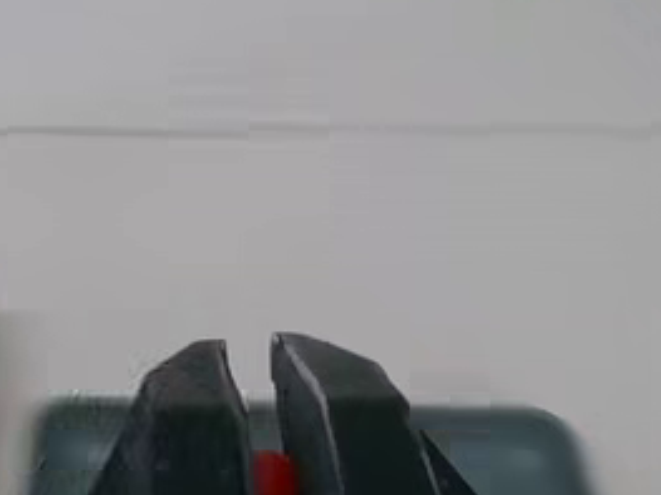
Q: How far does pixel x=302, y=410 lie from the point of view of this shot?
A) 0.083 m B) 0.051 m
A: A)
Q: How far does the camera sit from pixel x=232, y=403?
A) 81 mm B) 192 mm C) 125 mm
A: A)
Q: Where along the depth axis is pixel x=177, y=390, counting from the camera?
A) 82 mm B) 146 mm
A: A)
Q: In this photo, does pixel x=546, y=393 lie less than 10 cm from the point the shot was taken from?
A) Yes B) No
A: B)
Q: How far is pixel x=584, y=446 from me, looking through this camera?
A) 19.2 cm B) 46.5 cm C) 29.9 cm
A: A)
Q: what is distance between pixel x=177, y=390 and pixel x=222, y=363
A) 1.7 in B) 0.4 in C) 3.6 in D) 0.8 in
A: B)
